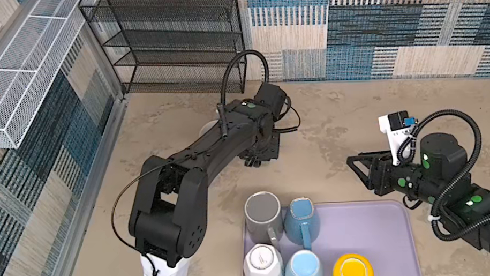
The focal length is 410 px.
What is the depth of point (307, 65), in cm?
123.2
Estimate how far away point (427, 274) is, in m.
0.870
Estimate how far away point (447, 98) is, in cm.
121.2
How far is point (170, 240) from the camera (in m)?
0.548
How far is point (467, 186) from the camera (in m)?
0.634
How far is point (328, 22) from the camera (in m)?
1.118
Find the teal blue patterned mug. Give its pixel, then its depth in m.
(301, 224), 0.848 m
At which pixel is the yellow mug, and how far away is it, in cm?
(354, 275), 77.1 cm
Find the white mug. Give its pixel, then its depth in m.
(263, 269), 0.769 m
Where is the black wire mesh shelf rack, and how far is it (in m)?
(161, 31), 1.122 m
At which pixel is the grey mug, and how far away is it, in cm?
(262, 211), 84.6 cm
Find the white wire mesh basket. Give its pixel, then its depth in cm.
(7, 100), 73.4 cm
